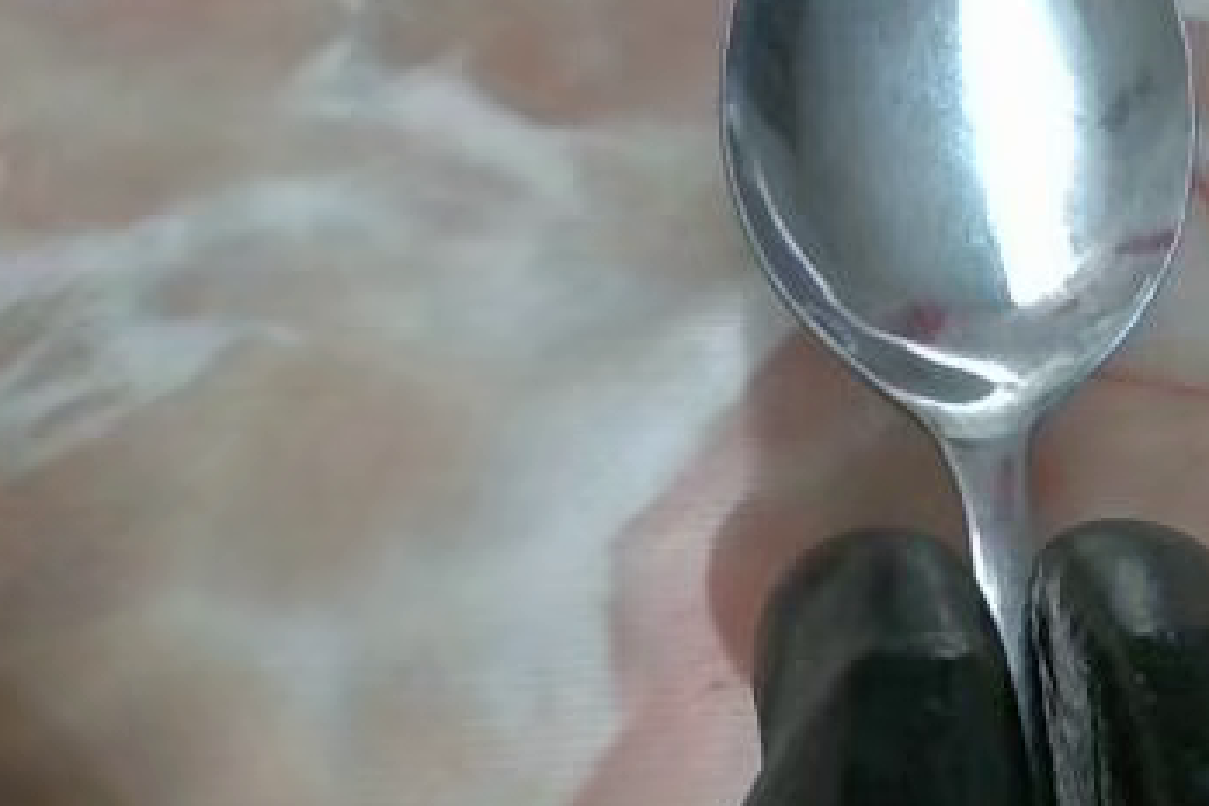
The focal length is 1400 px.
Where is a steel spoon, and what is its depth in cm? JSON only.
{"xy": [964, 102], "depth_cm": 11.9}
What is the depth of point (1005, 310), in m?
0.120
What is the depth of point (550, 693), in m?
0.142
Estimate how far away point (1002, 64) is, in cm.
11.9
